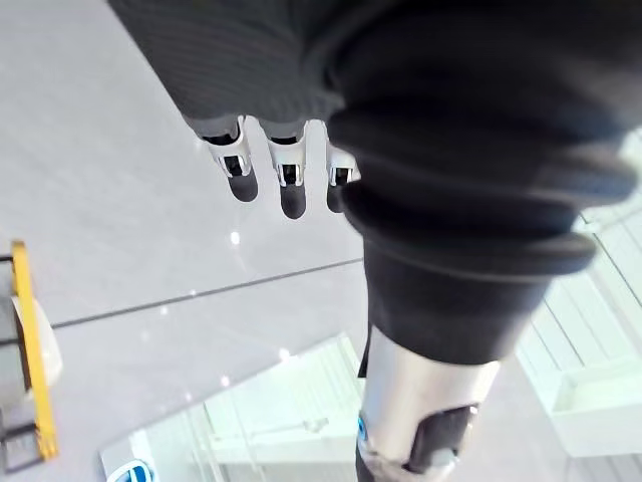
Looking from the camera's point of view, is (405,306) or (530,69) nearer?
(530,69)

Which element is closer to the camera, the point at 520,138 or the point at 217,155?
the point at 520,138

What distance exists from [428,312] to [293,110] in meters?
0.06

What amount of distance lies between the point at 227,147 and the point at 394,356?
94mm

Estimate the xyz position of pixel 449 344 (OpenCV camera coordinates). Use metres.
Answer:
(0.026, 0.020, 0.065)

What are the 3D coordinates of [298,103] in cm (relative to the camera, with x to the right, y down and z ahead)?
(-0.8, -3.6, 7.2)

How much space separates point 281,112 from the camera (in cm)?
7.7

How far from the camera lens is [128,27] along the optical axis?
61 mm

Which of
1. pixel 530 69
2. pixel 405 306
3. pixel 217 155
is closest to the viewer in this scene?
pixel 530 69

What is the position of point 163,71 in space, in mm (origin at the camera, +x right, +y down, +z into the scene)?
(-38, -41, 67)

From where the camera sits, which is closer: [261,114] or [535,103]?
[535,103]

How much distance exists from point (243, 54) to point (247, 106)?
0.068 feet

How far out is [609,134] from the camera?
0.04 m

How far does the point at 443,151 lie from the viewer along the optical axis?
0.156 ft

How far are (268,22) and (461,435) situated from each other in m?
0.11

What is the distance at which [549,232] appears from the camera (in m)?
0.05

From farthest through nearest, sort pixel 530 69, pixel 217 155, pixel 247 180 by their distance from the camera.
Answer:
1. pixel 247 180
2. pixel 217 155
3. pixel 530 69

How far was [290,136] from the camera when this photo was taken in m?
0.13

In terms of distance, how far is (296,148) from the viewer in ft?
0.46

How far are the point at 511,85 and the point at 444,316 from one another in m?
0.04

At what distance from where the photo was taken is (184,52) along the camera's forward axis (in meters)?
0.05

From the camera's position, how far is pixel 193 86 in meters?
0.06

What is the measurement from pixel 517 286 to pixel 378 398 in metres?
0.04
